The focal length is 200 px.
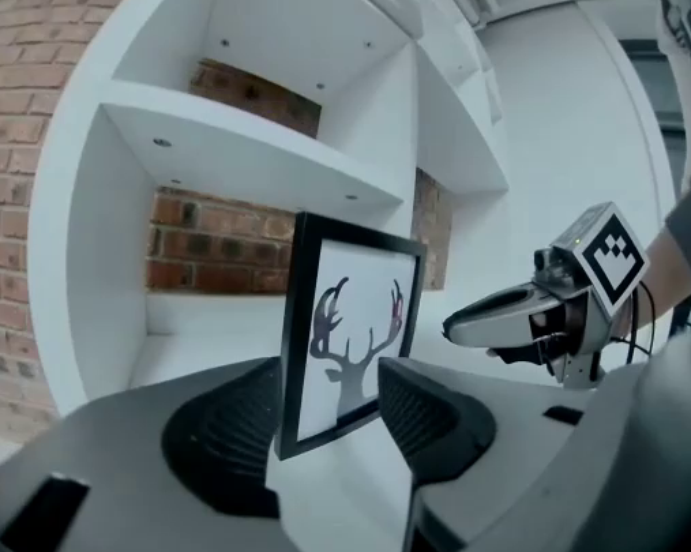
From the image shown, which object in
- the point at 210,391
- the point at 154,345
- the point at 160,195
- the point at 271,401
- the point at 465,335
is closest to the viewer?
the point at 210,391

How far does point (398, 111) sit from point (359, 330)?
10.23 inches

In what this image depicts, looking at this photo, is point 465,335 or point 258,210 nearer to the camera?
point 465,335

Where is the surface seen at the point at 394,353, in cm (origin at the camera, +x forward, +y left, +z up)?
(22.3, -5.5, -8.7)

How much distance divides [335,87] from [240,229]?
0.339 meters

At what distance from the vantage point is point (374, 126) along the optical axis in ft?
0.776

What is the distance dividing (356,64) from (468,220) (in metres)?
0.749

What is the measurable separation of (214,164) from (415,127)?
0.222m

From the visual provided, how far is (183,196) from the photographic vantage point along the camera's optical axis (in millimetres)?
305

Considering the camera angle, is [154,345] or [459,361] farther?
[459,361]

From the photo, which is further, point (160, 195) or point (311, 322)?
point (160, 195)

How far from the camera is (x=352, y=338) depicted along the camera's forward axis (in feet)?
0.573

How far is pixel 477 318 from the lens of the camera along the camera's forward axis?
0.166 meters

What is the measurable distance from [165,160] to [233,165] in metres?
0.068

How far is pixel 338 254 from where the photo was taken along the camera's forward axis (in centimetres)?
14.6

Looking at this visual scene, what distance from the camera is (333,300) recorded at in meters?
0.152

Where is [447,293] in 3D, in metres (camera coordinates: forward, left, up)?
(0.858, -0.445, -0.082)

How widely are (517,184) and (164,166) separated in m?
0.999

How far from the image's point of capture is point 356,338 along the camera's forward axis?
17.7cm

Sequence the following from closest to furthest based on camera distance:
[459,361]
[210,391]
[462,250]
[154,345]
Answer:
1. [210,391]
2. [154,345]
3. [459,361]
4. [462,250]

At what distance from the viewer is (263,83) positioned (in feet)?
1.087

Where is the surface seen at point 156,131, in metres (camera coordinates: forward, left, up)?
(0.082, 0.121, 0.090)

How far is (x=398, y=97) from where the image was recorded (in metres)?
0.206
